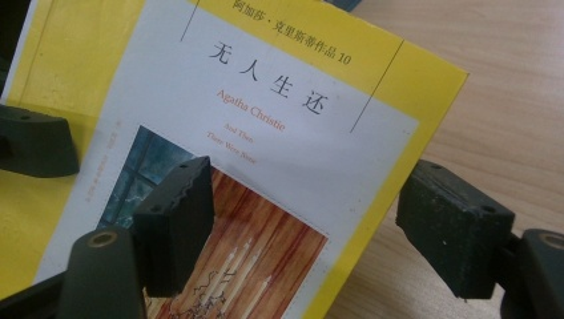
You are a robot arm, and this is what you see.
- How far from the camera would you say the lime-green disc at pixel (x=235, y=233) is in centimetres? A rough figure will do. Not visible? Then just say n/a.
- n/a
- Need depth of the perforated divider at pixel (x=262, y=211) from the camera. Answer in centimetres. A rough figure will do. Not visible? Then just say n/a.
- n/a
